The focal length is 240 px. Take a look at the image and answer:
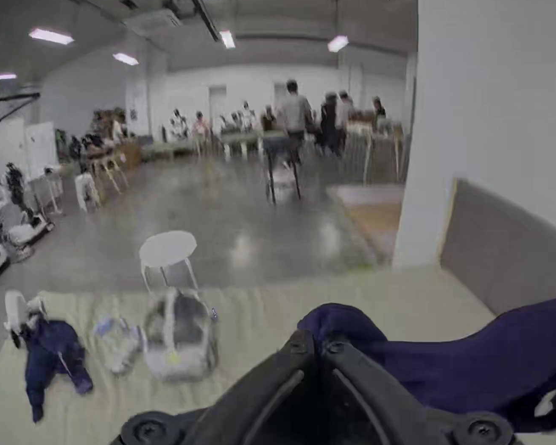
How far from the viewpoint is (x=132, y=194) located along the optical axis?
377.2 centimetres

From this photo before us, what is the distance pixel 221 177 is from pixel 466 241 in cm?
421.6

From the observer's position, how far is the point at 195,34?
16.968ft

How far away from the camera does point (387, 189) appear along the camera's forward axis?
3467 millimetres

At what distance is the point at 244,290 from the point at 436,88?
4.011 feet

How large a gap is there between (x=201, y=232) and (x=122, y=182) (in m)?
3.10

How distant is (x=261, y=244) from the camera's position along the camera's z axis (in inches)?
85.97

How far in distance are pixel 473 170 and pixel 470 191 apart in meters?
0.10

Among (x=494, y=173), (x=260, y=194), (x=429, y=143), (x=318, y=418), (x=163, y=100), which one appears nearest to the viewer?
(x=318, y=418)

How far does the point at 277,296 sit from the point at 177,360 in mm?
407

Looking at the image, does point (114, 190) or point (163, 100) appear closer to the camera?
point (114, 190)

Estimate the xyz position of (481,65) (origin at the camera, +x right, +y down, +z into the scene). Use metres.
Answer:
(0.726, -0.615, 0.552)

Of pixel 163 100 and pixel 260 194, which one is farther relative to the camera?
pixel 163 100

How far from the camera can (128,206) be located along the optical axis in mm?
3247

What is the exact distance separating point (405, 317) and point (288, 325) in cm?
37.9

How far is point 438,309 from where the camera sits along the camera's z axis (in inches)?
26.20

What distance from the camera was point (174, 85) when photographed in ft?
18.57

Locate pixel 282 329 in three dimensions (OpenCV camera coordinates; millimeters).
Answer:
(7, 317, 672)

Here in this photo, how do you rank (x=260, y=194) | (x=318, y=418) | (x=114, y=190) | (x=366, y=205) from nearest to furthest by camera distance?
(x=318, y=418)
(x=366, y=205)
(x=260, y=194)
(x=114, y=190)

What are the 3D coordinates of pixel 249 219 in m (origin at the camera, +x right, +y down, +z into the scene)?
(-0.316, -0.029, 2.674)

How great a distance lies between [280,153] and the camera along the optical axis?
110.02 inches

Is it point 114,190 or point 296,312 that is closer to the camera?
point 296,312

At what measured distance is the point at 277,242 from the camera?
7.281ft
